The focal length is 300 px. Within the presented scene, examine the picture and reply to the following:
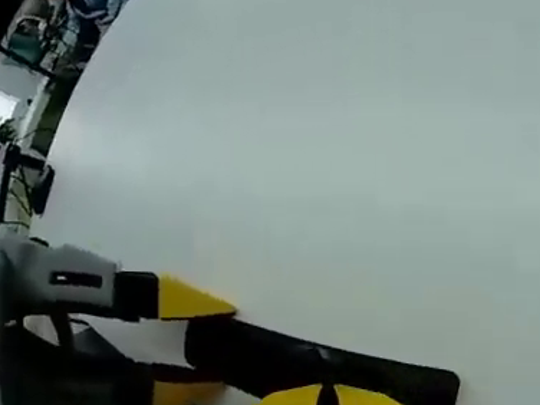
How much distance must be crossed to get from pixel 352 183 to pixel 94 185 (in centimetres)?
32.5

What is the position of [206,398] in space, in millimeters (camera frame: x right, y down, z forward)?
(-48, 123, 164)

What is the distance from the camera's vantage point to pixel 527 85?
0.359 feet

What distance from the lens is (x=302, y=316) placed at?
146mm

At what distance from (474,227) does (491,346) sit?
5.5 cm

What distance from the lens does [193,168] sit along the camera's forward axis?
223 mm

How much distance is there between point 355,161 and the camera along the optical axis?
153 mm

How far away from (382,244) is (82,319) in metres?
0.33

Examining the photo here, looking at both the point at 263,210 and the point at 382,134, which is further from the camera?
the point at 263,210

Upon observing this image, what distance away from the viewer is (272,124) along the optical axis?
191 mm

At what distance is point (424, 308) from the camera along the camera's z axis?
11.5 centimetres

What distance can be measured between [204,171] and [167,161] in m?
0.05

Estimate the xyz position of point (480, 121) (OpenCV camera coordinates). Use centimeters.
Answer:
(10.1, -4.5, 12.1)

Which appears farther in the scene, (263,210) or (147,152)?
(147,152)

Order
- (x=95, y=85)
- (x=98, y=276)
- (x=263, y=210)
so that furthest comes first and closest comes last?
(x=95, y=85) > (x=263, y=210) > (x=98, y=276)

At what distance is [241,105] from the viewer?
21.3cm

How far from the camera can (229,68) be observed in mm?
238

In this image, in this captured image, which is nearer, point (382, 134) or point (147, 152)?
point (382, 134)

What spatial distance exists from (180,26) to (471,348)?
434 millimetres

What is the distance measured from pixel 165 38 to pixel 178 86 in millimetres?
143

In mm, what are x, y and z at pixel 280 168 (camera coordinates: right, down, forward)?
(6, -20, 177)

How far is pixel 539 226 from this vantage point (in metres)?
0.09

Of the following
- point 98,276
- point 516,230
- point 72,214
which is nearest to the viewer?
point 516,230
